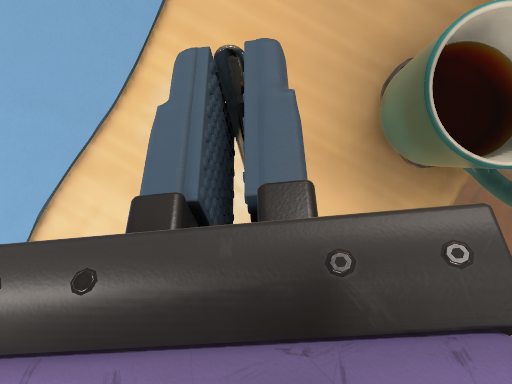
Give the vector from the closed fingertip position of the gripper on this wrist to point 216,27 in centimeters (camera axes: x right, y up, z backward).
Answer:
(-2.4, 9.0, -16.8)

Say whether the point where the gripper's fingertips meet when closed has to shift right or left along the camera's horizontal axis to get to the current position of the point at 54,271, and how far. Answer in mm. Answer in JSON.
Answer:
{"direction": "left", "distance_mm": 30}

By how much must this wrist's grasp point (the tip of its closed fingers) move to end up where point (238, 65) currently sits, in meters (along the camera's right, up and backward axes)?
(0.000, 0.005, 0.012)

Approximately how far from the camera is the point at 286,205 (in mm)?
77

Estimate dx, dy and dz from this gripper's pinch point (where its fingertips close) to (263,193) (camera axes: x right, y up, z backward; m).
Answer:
(0.007, -0.032, 0.048)

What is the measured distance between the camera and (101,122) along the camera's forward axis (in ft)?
0.984

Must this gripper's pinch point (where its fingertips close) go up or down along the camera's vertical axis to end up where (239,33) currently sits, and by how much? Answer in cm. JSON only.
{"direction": "up", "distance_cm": 8.5}

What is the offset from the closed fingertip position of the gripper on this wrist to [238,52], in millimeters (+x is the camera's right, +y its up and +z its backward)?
(1, 8, 15)

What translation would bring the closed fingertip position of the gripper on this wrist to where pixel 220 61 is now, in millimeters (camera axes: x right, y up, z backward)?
(-5, 6, 13)

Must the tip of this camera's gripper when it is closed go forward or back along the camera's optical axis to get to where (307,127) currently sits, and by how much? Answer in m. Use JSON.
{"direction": "forward", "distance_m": 0.168}

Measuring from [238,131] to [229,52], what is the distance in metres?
0.031

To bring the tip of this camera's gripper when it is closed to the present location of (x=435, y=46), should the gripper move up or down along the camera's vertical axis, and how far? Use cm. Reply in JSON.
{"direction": "up", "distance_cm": 3.8}

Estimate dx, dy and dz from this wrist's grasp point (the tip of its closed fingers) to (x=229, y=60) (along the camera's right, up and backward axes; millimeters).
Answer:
(-2, 6, 13)

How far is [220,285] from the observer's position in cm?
6.4

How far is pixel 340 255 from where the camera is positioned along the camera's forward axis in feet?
0.210

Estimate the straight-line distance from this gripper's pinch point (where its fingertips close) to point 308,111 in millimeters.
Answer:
176

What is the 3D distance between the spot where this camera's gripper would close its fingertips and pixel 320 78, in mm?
181

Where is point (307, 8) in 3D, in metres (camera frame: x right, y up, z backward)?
(0.037, 0.133, -0.291)
